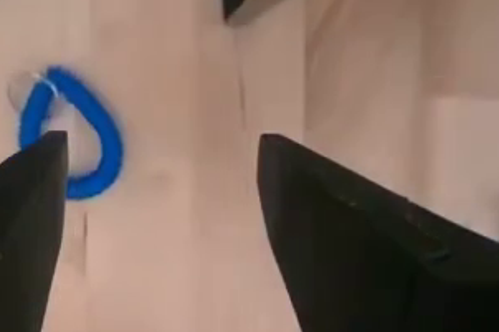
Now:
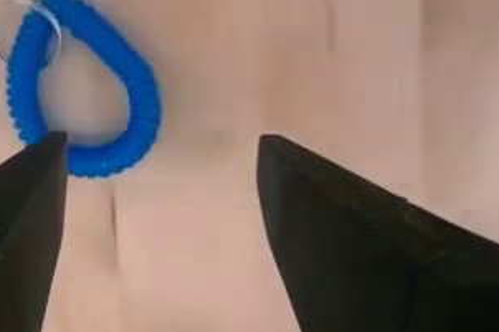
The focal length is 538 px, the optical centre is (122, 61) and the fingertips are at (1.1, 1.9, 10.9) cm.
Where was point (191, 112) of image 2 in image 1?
[143, 159]
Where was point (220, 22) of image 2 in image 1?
[167, 98]
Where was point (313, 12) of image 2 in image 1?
[231, 97]
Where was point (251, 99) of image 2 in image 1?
[186, 153]
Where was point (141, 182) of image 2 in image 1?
[106, 208]
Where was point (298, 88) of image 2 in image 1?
[219, 147]
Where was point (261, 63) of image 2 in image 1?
[194, 128]
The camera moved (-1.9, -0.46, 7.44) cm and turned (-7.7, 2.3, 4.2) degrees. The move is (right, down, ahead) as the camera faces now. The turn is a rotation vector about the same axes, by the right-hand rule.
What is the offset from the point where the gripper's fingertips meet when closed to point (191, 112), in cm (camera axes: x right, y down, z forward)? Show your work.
Same point in image 1: (143, 159)
Lens distortion: small
Without the rotation = (143, 159) rotated by (7.7, -2.3, -4.2) degrees = (126, 85)
Disparity in x = 126 − 191 = -65 px
Pixels from centre = 126 − 122 = 4 px
Depth = (focal length × move right − pixels from centre × move ahead) / disparity = (538 × (-1.9) − 4 × 7.44) / (-65) = (-1022.2 − 29.76) / (-65) = -1051.96 / (-65) = 16.2 cm
Right of the camera = (x − centre x) × depth / focal length = (191 − 122) × 16.2 / 538 = 2.1 cm
Down from the camera = (y − centre y) × depth / focal length = (112 − 61) × 16.2 / 538 = 1.5 cm
Offset = (right, down, depth) − fingertips = (2.1, 1.5, 16.2) − (1.1, 1.9, 10.9) = (1.0, -0.4, 5.3) cm
Would closing now pinch that exact spot? no
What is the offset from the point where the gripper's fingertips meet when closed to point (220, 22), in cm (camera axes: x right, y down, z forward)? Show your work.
Same point in image 1: (167, 98)
Lens distortion: small
Without the rotation = (167, 98) rotated by (7.7, -2.3, -4.2) degrees = (145, 23)
Disparity in x = 145 − 220 = -75 px
Pixels from centre = 145 − 122 = 23 px
Depth = (focal length × move right − pixels from centre × move ahead) / disparity = (538 × (-1.9) − 23 × 7.44) / (-75) = (-1022.2 − 171.12) / (-75) = -1193.32 / (-75) = 15.9 cm
Right of the camera = (x − centre x) × depth / focal length = (220 − 122) × 15.9 / 538 = 2.9 cm
Down from the camera = (y − centre y) × depth / focal length = (22 − 61) × 15.9 / 538 = -1.2 cm
Offset = (right, down, depth) − fingertips = (2.9, -1.2, 15.9) − (1.1, 1.9, 10.9) = (1.8, -3.1, 5.0) cm
Would closing now pinch that exact spot? no
